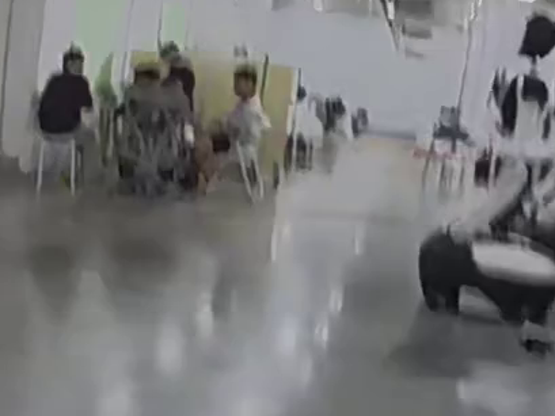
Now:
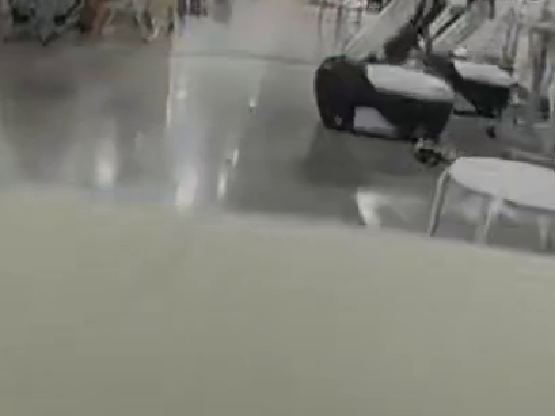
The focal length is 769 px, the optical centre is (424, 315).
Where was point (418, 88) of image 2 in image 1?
[524, 269]
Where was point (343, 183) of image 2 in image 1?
[446, 373]
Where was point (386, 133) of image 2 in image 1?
[490, 315]
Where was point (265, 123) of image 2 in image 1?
[367, 295]
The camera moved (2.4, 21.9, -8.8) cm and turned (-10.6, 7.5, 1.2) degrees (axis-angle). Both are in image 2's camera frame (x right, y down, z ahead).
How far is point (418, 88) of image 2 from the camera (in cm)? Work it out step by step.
Match in image 1: (524, 269)
Lens distortion: too large to triangulate
Depth ≈ 383.9 cm
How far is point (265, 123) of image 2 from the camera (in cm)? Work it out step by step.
Match in image 1: (367, 295)
Lens distortion: too large to triangulate
Depth ≈ 412.3 cm
